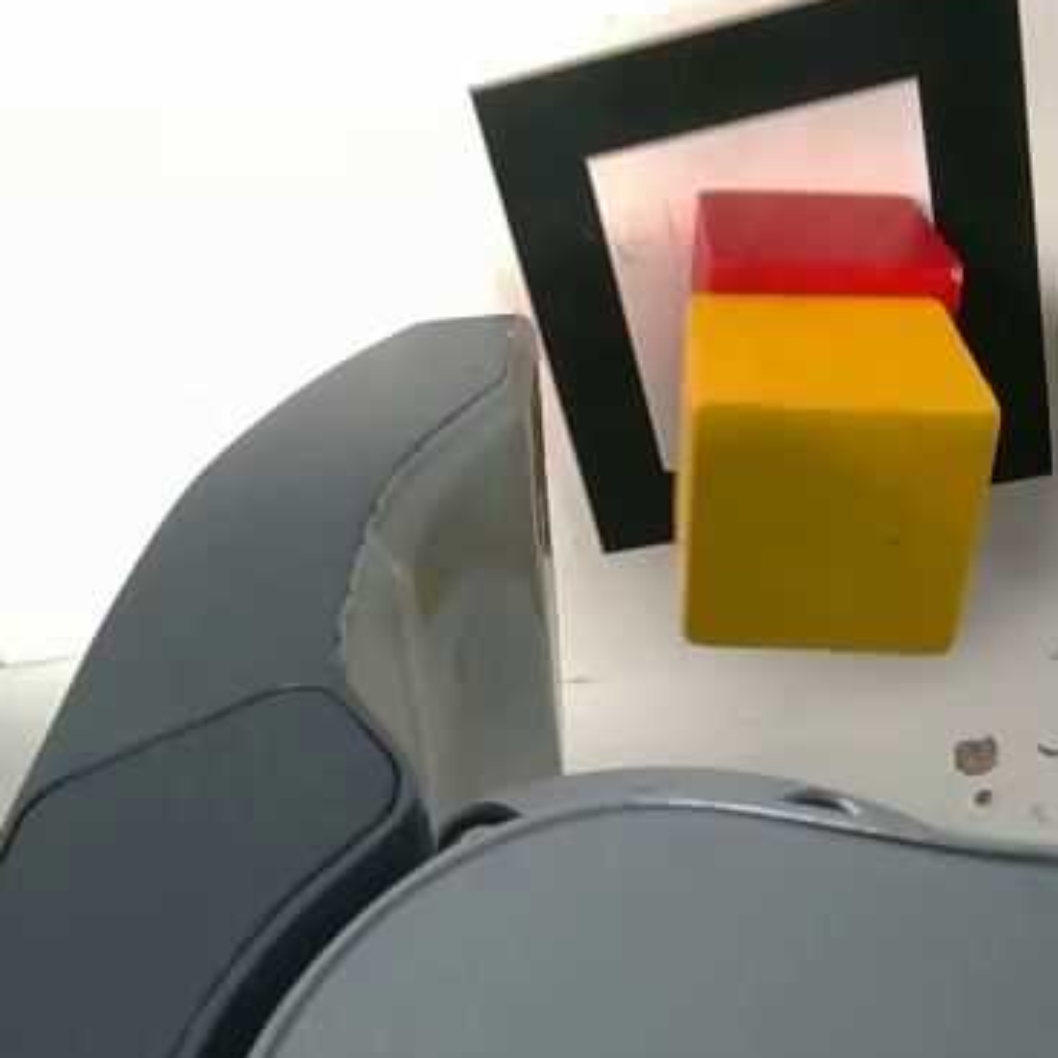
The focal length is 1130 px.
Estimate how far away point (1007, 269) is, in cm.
21.7
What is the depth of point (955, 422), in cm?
14.6
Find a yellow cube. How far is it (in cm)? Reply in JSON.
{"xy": [840, 413], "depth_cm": 14.8}
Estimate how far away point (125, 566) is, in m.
0.270
